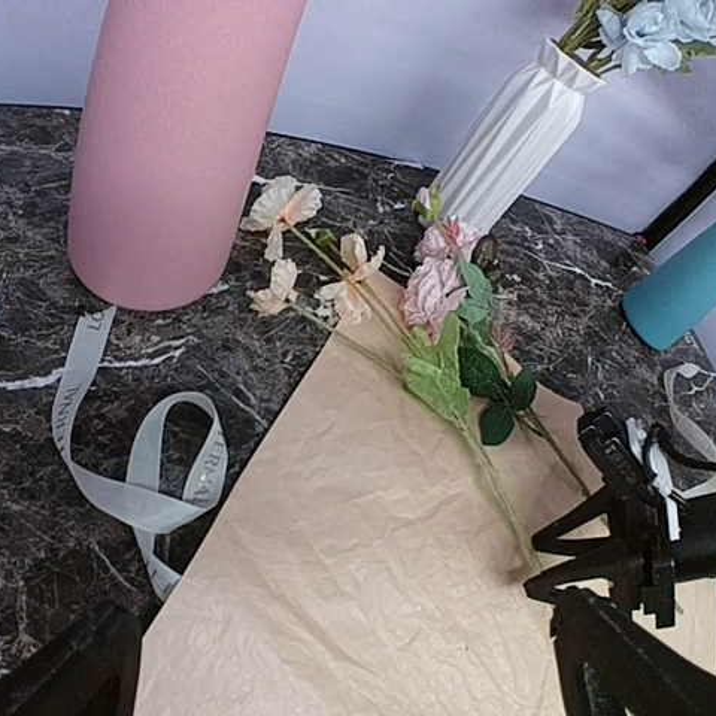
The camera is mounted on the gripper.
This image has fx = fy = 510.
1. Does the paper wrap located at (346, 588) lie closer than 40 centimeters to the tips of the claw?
Yep.
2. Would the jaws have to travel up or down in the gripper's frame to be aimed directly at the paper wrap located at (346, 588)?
Down.
